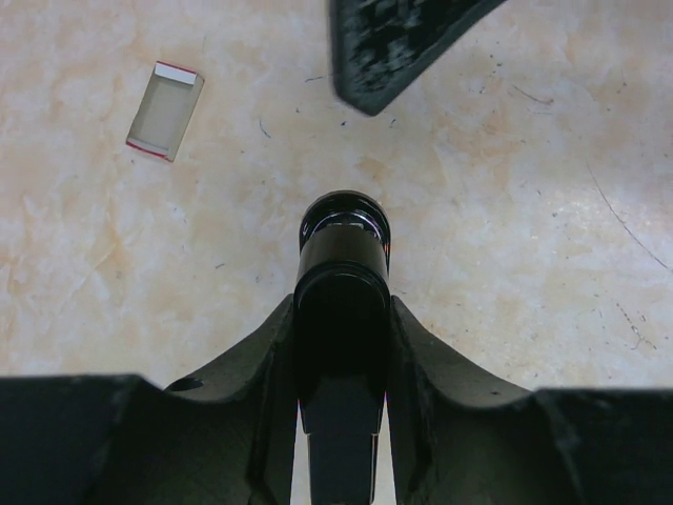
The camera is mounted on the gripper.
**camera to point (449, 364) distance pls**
I'd say 8 centimeters.

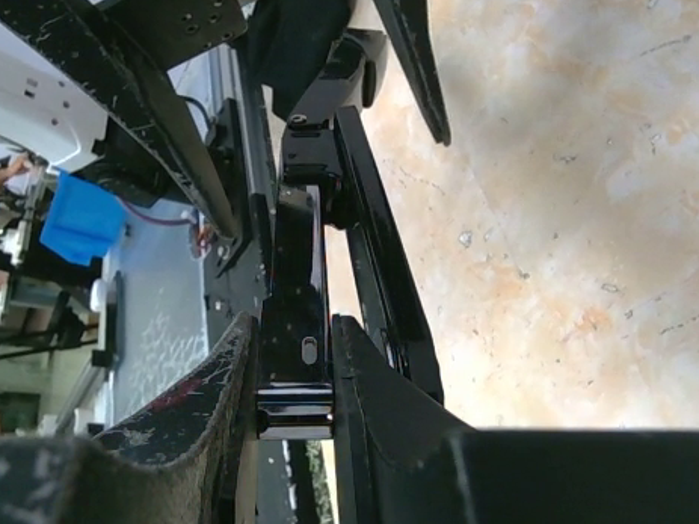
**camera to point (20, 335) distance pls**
I'd say 314 centimeters.

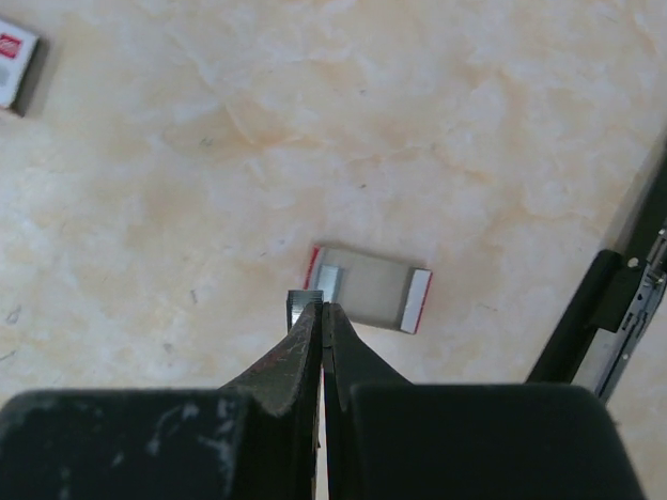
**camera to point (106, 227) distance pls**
I'd say 22 centimeters.

